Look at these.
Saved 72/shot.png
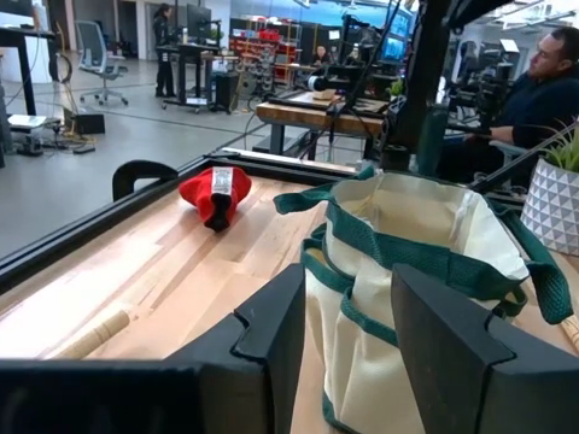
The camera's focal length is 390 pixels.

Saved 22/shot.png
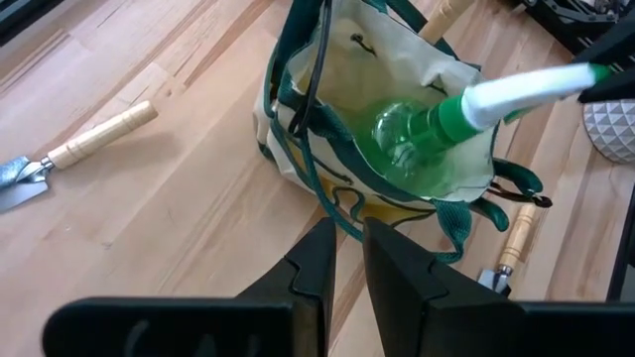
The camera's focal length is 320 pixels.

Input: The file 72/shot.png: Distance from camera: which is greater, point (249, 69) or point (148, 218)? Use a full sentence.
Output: Between point (249, 69) and point (148, 218), the greater distance from the camera belongs to point (249, 69).
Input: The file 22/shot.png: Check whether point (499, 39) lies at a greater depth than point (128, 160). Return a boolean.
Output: true
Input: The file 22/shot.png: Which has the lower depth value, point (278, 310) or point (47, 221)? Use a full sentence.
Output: For point (278, 310) versus point (47, 221), closer to the camera is point (278, 310).
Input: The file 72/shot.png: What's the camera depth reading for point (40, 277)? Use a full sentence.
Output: Relative to the camera, point (40, 277) sits at a depth of 16.4 inches.
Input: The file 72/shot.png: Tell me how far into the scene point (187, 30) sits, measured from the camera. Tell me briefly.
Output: From the lens, point (187, 30) is about 198.3 inches away.
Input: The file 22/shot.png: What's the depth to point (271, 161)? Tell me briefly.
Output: Point (271, 161) has a depth from the camera of 13.1 inches.
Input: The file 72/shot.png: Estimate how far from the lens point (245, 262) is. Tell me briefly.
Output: Point (245, 262) is at a depth of 19.1 inches.
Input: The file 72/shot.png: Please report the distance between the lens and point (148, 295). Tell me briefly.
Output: The camera's distance to point (148, 295) comes out to 16.0 inches.
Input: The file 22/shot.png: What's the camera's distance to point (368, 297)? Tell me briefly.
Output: Point (368, 297) sits 13.2 inches from the camera.
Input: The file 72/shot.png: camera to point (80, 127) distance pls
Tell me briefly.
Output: Measured from the camera, point (80, 127) is 166.5 inches away.
